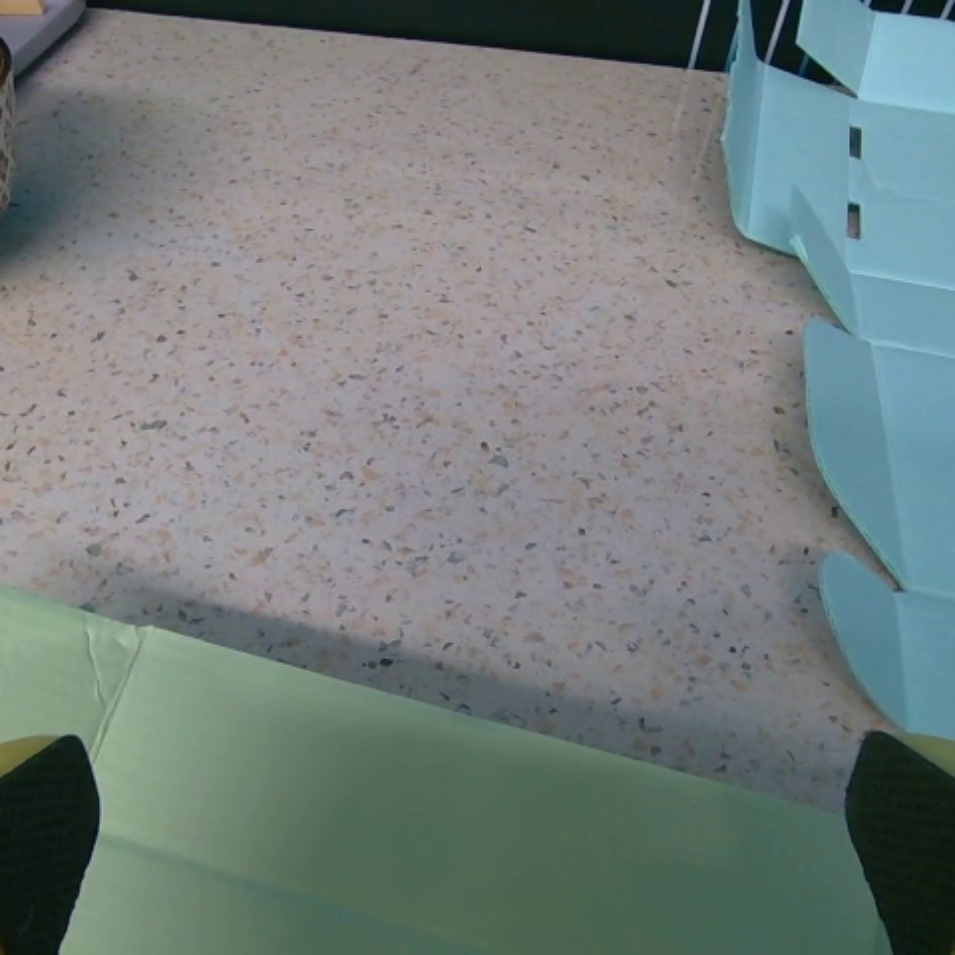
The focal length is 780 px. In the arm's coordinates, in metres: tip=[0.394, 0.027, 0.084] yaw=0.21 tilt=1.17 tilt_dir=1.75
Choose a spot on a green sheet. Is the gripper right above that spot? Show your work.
Green sheet: at (418, 818)
Going straight down, the gripper lands at: (454, 894)
Offset right in the image ≈ -0.007 m
Offset up in the image ≈ 0.013 m
Image right, in the arm's axes = (cos(yaw), sin(yaw)) = (cos(0.21), sin(0.21)) = (0.978, 0.208)
Image up, in the arm's axes = (-sin(yaw), cos(yaw)) = (-0.208, 0.978)
Move = offset right · image right + offset up · image up = -0.007 · (0.978, 0.208) + 0.013 · (-0.208, 0.978) = (-0.010, 0.011) m
New position = tip + move = (0.394, 0.027) + (-0.010, 0.011) = (0.384, 0.038) m
Distance to move = √((-0.010)² + 0.011²) = 0.015 m
Lined up (within 0.02 m)? 0.015 < 0.02, so yes
